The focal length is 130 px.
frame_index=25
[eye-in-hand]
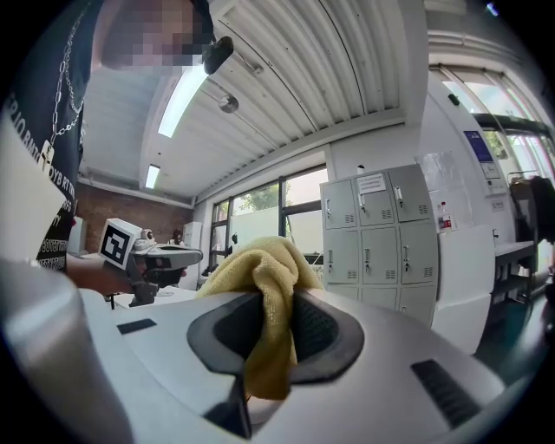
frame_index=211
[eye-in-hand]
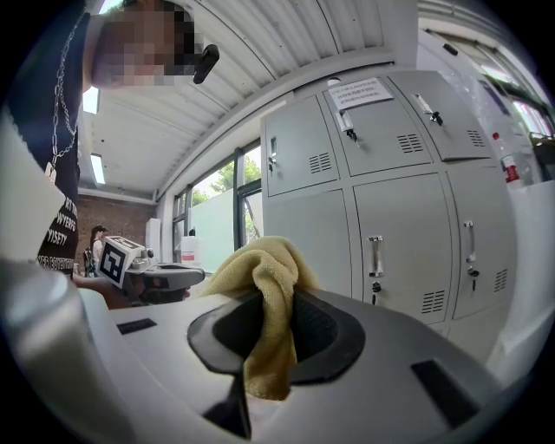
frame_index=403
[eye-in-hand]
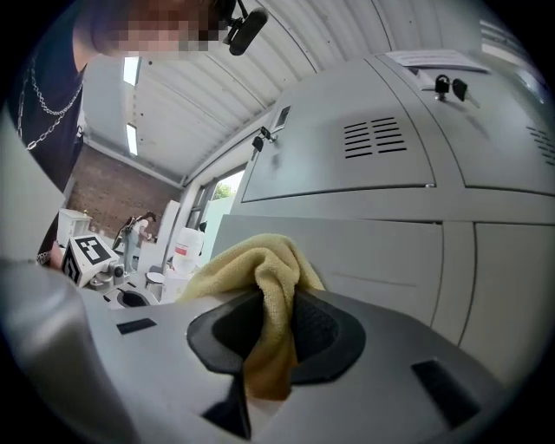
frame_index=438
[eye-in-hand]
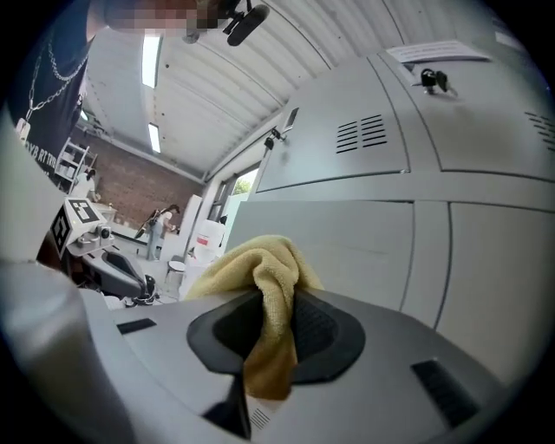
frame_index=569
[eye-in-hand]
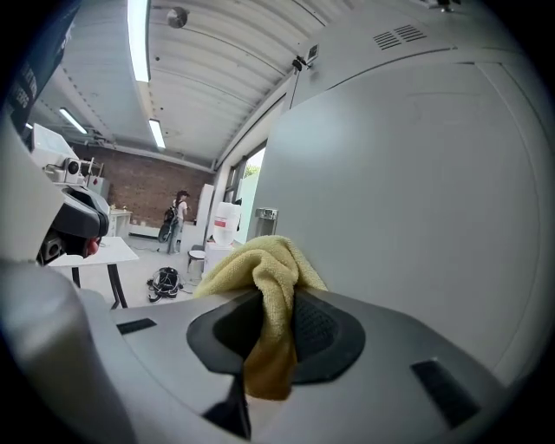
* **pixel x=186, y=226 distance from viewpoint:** 2982 millimetres
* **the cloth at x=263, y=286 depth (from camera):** 87 millimetres
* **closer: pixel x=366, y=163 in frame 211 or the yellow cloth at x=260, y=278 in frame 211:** the yellow cloth at x=260, y=278 in frame 211
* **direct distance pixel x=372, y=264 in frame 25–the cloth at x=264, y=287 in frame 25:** 1081 millimetres
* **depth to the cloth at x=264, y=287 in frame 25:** 91 millimetres
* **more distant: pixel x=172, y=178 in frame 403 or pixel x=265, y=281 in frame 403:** pixel x=172, y=178 in frame 403
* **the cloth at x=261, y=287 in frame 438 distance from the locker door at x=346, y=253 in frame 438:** 81 millimetres
